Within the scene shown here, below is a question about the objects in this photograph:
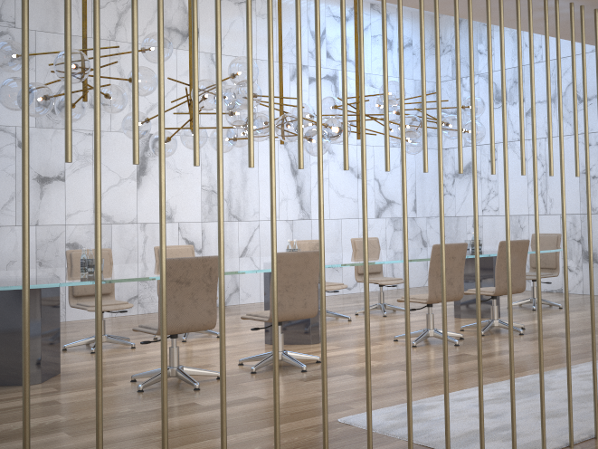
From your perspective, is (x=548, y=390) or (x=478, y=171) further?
(x=478, y=171)

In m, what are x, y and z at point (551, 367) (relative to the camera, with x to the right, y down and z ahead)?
(2.07, 1.18, 6.56)

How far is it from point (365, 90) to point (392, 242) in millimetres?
2671

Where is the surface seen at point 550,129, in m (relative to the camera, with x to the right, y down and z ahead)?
(1.36, -0.51, 4.25)

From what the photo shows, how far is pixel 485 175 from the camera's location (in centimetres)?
1385

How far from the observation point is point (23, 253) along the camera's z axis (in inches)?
103

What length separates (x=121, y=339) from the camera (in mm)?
8278

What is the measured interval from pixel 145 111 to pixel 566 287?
8.06 m

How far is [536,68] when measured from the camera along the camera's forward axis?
12.9 meters

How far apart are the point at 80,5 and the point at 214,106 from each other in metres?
4.63

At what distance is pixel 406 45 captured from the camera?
1427 cm

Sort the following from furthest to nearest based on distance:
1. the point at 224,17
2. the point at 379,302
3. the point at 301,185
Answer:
1. the point at 301,185
2. the point at 224,17
3. the point at 379,302

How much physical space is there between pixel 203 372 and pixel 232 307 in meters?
5.37

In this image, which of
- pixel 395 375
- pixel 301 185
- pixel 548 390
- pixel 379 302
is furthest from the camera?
pixel 301 185

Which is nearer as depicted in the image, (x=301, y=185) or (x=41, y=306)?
(x=41, y=306)

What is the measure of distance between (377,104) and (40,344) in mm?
4709

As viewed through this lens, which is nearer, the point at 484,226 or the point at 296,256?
the point at 296,256

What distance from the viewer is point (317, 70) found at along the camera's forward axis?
10.9 ft

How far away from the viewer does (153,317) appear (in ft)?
35.7

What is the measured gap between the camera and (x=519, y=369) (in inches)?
257

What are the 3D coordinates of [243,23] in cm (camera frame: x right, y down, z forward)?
(-85, -308, 1223)

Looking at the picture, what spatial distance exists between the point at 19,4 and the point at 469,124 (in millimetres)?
5871

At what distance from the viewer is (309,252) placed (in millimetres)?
6800
